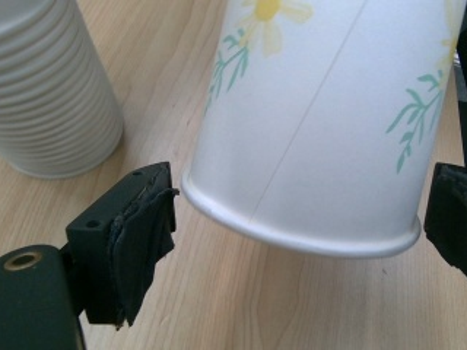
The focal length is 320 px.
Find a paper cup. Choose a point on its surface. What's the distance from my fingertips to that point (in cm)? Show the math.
Where the fingertips would meet: at (296, 180), depth ≈ 11.2 cm
Paper cup: at (305, 172), depth ≈ 8.0 cm
Ahead = object depth - fingertip depth = 8.0 - 11.2 = -3.2 cm
Right of the fingertips ≈ -0.1 cm
Down from the fingertips ≈ -0.3 cm
Distance = sqrt(ahead^2 + right^2 + down^2) = sqrt((-3.2)^2 + (-0.1)^2 + (-0.3)^2) = 3.2 cm
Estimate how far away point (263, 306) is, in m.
0.177
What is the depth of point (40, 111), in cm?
14.2
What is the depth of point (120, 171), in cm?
19.7
